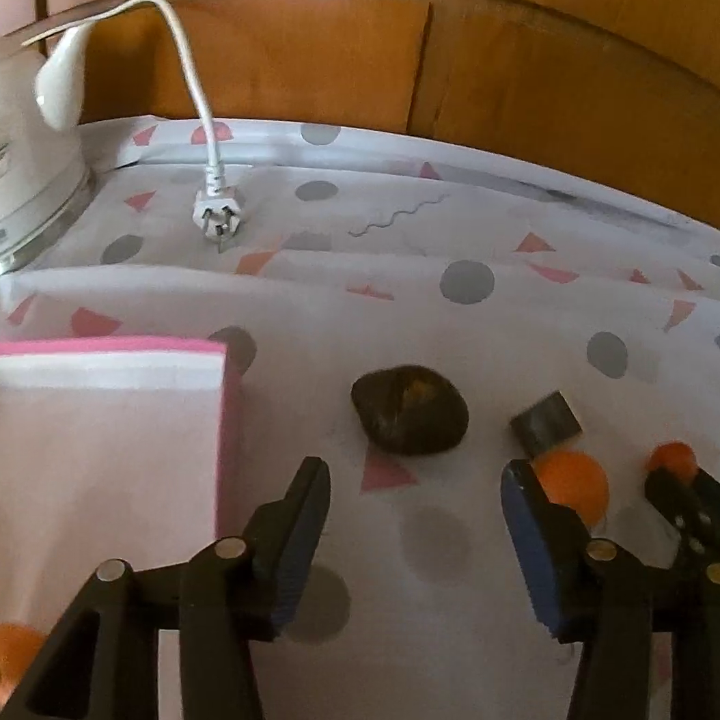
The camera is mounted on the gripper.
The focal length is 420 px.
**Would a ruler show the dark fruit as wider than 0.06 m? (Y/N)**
N

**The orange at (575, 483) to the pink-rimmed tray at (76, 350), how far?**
Straight line: 0.225 m.

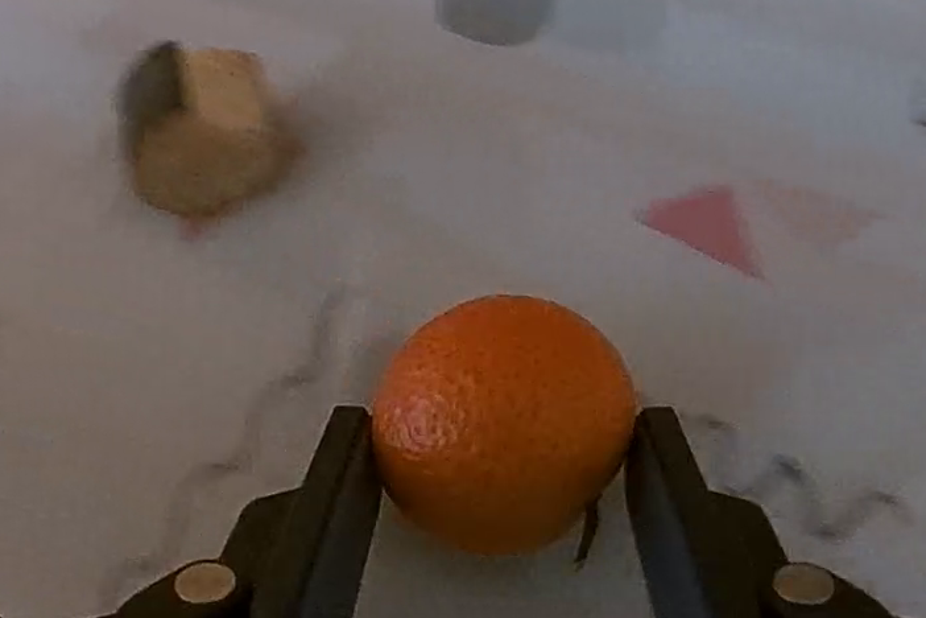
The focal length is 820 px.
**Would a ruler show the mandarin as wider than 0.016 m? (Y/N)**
Y

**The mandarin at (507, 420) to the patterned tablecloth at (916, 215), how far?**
Straight line: 0.113 m.

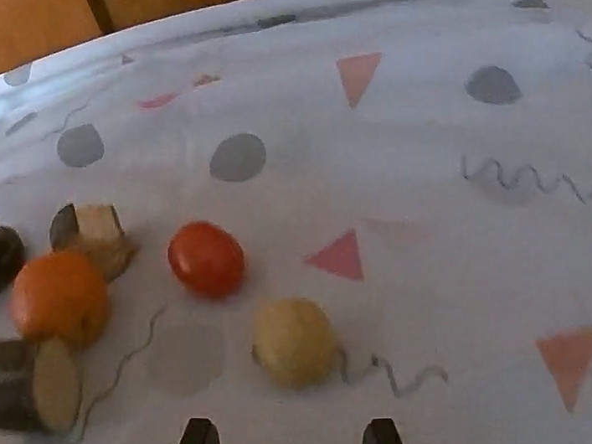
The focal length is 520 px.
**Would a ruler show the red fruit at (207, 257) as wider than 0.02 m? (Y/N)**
Y

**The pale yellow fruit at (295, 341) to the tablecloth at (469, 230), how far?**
Straight line: 0.086 m.

